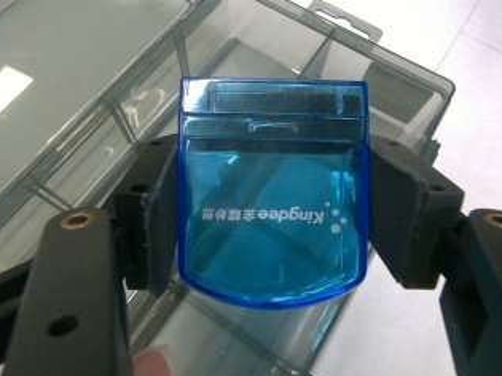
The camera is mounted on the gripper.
the small translucent blue plastic box at (273, 191) width, estimated: 5.3 cm.
